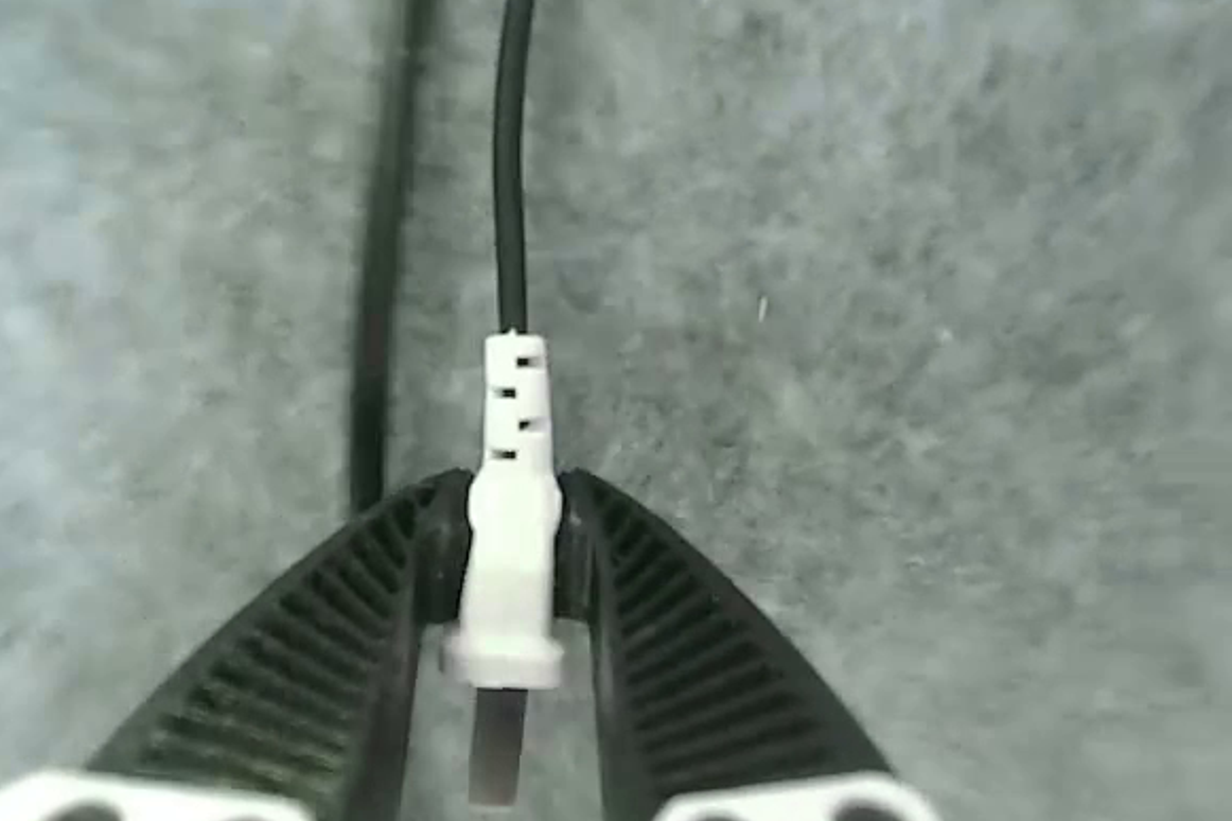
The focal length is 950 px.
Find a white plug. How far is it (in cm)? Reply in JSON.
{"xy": [503, 645], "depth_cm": 11.2}
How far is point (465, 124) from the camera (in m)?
0.124
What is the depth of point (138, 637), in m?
0.137
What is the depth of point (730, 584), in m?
0.109
